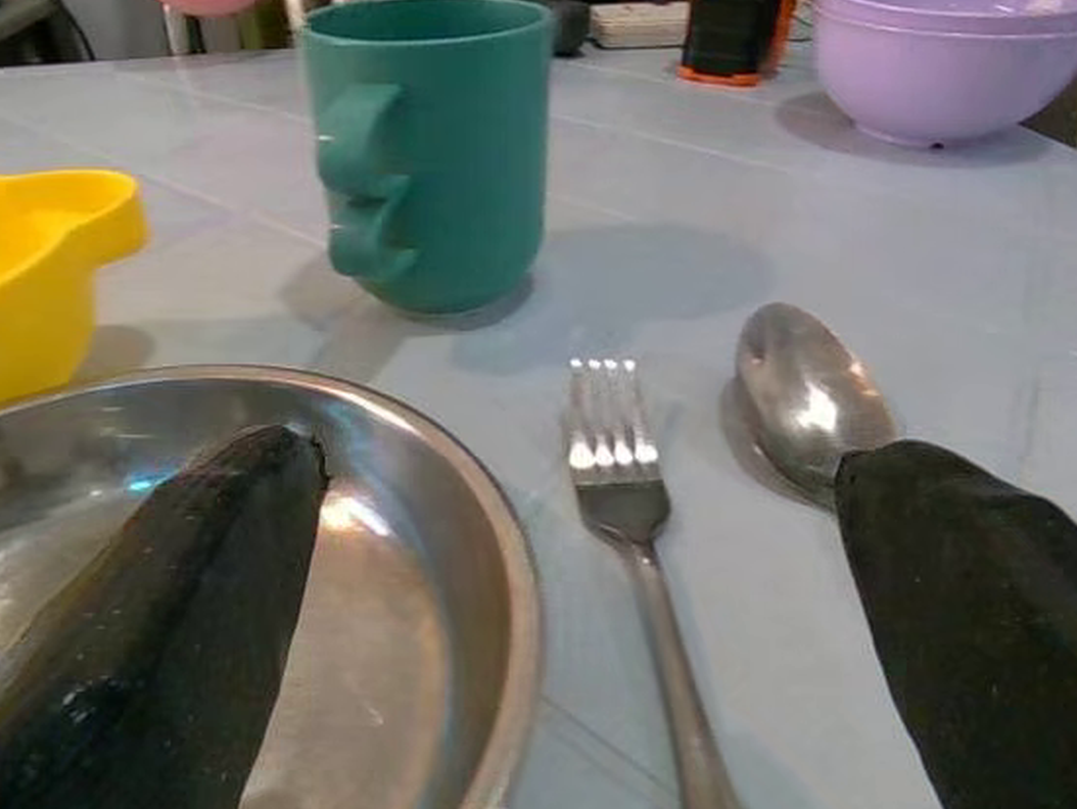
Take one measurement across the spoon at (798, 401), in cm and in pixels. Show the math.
Actual span ≈ 3.8 cm
Edges: (757, 444), (848, 352)
Span in pixels = √((848 − 757)² + (444 − 352)²) = 129 px
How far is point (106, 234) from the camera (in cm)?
22.9
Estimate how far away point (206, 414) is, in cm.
19.3
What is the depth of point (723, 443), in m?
0.225
